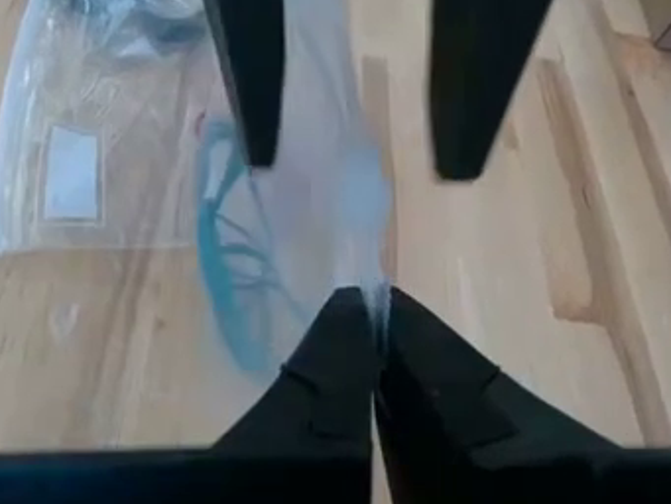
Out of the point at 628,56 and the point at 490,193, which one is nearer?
the point at 490,193

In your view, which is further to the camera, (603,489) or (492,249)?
(492,249)

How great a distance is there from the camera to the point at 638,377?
28.8 centimetres

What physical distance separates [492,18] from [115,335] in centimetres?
20.0

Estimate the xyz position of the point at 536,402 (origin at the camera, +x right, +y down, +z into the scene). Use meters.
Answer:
(0.022, 0.016, 0.071)

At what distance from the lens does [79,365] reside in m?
0.239

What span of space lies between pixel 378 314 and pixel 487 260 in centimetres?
21.9

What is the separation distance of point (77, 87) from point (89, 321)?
0.123 metres

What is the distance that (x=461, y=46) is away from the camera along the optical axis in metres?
0.097

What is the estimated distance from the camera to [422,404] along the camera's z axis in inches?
2.94

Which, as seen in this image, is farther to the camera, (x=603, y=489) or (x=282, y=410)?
(x=282, y=410)

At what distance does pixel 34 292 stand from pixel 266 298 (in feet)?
0.302

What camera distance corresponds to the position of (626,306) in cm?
30.8

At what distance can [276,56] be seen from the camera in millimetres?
90

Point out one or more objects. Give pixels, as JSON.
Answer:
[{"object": "bag", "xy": [315, 162]}]

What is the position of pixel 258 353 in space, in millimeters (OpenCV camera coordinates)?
(-31, 40, 254)

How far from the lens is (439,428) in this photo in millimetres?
69

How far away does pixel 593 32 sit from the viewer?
422 millimetres
